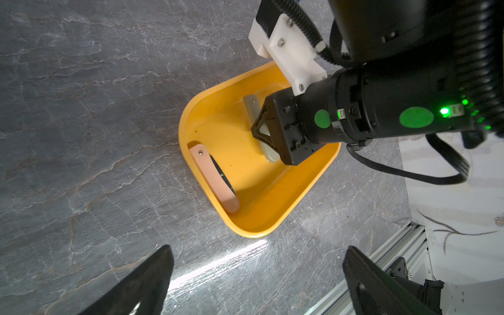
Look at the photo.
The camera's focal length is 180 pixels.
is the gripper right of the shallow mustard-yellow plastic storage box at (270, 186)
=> no
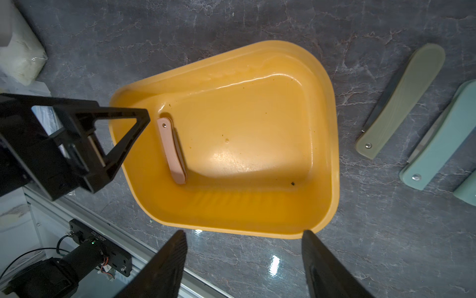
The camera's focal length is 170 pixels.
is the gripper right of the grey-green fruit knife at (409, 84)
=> no
